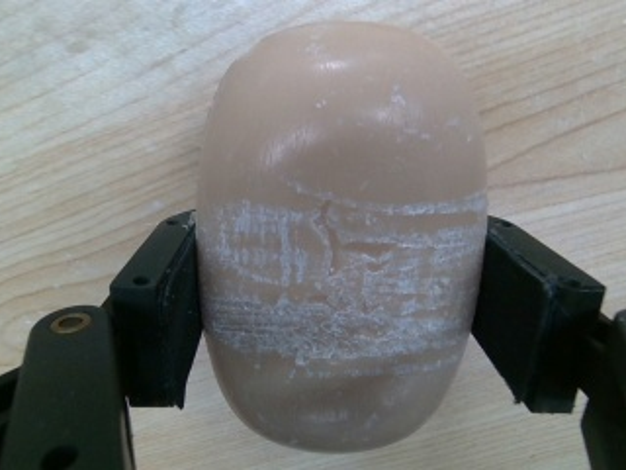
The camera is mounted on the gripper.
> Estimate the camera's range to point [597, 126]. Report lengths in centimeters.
It's roughly 11.5cm from the lens.
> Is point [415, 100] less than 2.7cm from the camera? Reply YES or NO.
NO
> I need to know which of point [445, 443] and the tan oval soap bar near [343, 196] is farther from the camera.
Point [445, 443] sits farther back.
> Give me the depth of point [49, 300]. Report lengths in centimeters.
Roughly 12.1cm.
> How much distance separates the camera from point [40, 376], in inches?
The depth is 2.1in.
